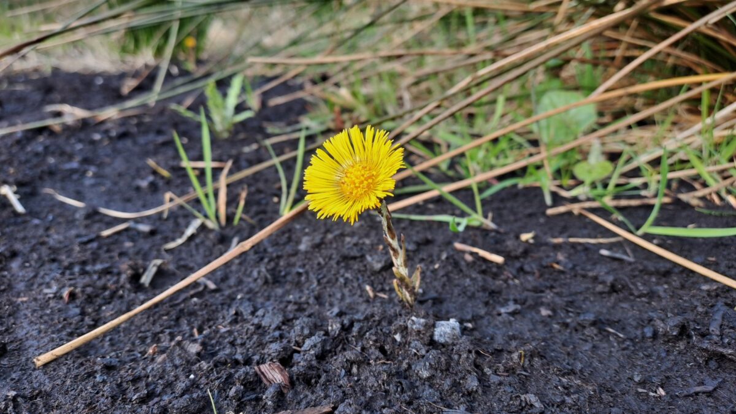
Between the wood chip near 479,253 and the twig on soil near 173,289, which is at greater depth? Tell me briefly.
The wood chip is more distant.
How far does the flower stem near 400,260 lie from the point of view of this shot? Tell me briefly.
Roughly 208 mm.
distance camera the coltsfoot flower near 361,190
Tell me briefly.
Its depth is about 192 mm.
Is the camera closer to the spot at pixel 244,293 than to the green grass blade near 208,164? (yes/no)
Yes
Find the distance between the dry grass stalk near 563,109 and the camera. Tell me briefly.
That's 270 mm.
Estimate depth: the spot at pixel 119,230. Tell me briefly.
That's 277 mm.
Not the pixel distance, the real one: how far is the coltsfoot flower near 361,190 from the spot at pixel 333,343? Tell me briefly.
That's roughly 54 mm.
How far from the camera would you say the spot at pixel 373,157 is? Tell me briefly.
194 mm, roughly.
